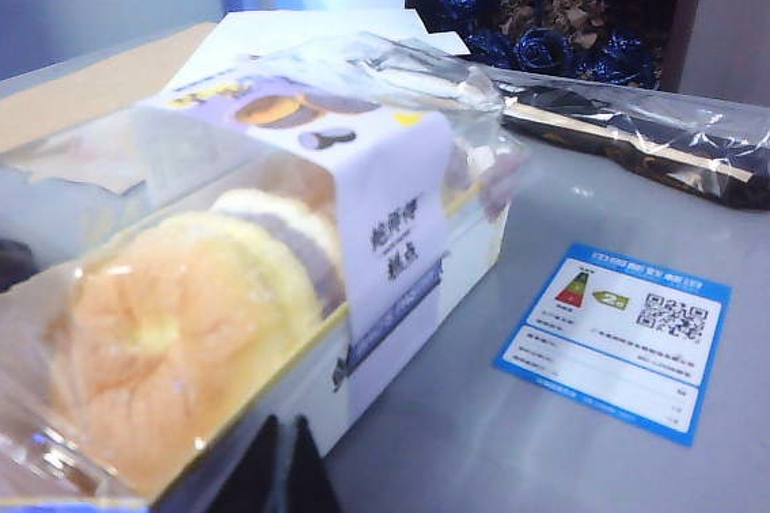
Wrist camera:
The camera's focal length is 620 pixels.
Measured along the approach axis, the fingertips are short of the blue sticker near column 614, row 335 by 5.9cm.
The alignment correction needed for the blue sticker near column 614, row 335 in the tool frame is 8.0cm right and 3.8cm down.
